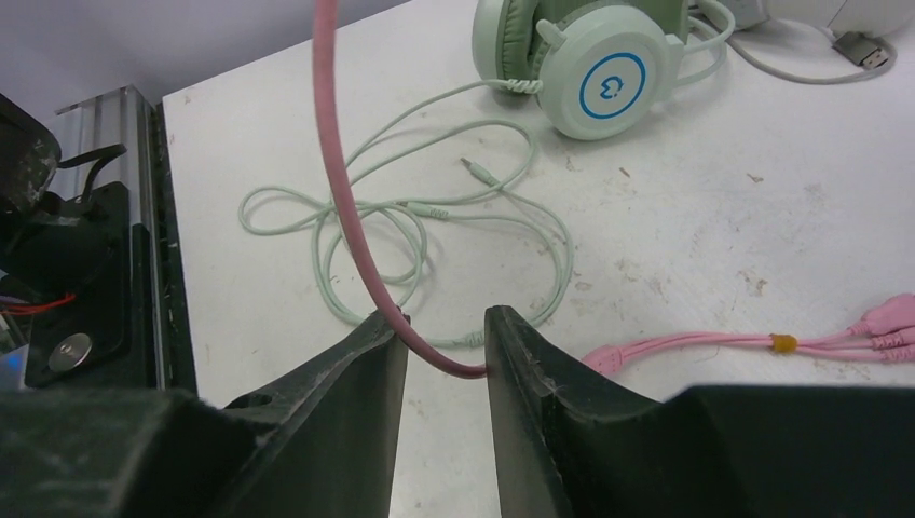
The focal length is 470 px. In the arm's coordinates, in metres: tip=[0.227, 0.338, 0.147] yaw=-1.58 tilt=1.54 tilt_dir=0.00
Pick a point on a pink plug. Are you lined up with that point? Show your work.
Pink plug: pixel (890, 317)
Going straight down, the gripper lands at: (485, 447)
Gap right in the picture ≈ 0.235 m
Gap up in the picture ≈ 0.060 m
Picture right, in the arm's axes = (cos(yaw), sin(yaw)) = (cos(-1.58), sin(-1.58)) = (-0.009, -1.000)
Picture up, in the arm's axes = (-sin(yaw), cos(yaw)) = (1.000, -0.009)
Move = gap right × picture right + gap up × picture up = 0.235 × (-0.009, -1.000) + 0.060 × (1.000, -0.009) = (0.058, -0.236) m
Goal = tip + move = (0.227, 0.338) + (0.058, -0.236) = (0.285, 0.102) m
Length of the move = √(0.058² + (-0.236)²) = 0.243 m
Lined up (within 0.02 m)? 0.243 ≥ 0.02, so no
